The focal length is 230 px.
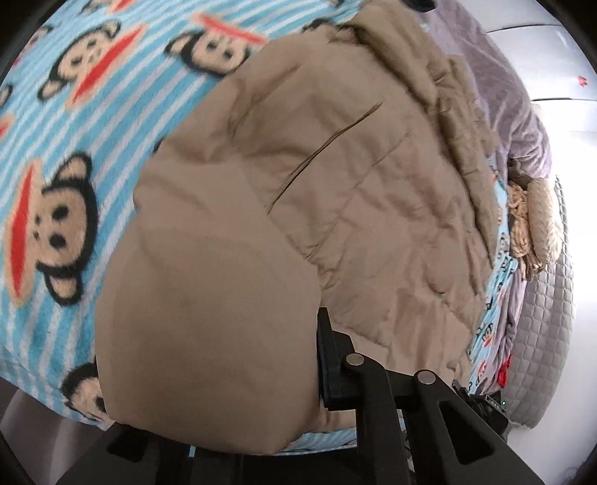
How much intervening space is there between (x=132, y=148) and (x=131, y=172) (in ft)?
0.049

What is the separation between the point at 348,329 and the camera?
153 millimetres

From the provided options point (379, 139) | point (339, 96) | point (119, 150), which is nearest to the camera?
point (119, 150)

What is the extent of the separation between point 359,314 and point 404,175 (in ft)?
0.396

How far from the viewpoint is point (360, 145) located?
0.146 meters

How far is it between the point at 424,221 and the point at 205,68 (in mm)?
225

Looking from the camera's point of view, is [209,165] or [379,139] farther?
[379,139]

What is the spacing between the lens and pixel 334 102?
0.128 meters

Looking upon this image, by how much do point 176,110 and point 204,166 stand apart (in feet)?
0.168

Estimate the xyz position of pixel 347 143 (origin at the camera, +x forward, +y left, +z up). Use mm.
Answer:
(139, -32, 65)

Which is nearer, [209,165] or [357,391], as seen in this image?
[357,391]

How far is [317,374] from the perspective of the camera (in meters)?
0.078

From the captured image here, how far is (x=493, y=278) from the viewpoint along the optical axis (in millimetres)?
515

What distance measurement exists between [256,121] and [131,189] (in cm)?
8.2

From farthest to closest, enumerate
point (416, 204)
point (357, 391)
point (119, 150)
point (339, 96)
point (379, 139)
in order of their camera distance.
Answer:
point (416, 204) > point (379, 139) > point (339, 96) > point (119, 150) > point (357, 391)

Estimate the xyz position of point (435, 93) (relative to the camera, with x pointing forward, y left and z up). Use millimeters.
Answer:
(213, -177, 196)

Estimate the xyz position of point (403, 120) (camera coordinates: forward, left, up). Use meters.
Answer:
(0.180, -0.098, 0.116)

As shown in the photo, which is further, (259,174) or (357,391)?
(259,174)

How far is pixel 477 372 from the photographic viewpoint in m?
0.497

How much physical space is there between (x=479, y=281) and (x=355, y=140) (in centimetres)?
38.1

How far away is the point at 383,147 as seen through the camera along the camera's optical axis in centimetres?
15.9

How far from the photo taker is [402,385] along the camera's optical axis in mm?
61

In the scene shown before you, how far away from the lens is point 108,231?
0.096 m
